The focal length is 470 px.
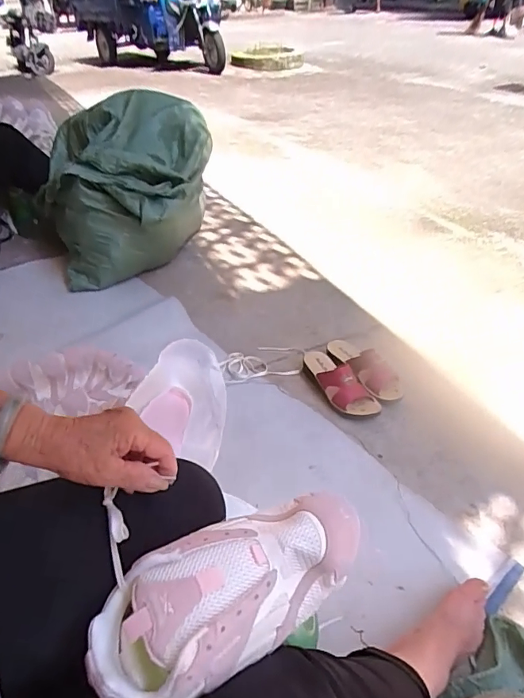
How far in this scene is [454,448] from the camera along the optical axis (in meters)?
0.913

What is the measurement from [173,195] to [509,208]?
1420 mm

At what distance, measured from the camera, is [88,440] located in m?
0.365

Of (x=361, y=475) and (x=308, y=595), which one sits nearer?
(x=308, y=595)

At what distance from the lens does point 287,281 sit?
1451 mm

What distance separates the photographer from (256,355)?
1171 mm

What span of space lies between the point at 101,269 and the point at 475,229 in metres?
1.338

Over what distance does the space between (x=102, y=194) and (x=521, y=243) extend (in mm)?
1394

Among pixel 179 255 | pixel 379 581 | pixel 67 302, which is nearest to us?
pixel 379 581

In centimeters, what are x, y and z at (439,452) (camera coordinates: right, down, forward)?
(34.6, 20.2, 91.1)

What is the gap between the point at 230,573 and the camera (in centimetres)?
36.9

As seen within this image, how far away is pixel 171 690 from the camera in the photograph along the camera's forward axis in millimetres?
323

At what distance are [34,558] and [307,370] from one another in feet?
2.540

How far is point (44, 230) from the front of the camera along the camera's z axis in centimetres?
161.2

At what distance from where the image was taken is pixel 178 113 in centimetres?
141.7

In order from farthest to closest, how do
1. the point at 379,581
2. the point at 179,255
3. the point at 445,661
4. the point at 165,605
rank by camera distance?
the point at 179,255 → the point at 379,581 → the point at 445,661 → the point at 165,605

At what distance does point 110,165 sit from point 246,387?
0.705 metres

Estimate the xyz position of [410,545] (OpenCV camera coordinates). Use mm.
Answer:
(243, 321, 763)

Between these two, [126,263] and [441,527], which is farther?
[126,263]

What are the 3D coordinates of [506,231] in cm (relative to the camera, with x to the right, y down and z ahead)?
(90.6, -43.7, 173.2)

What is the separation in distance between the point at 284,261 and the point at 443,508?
952mm

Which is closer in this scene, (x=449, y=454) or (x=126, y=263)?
(x=449, y=454)

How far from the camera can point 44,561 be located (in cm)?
38.4
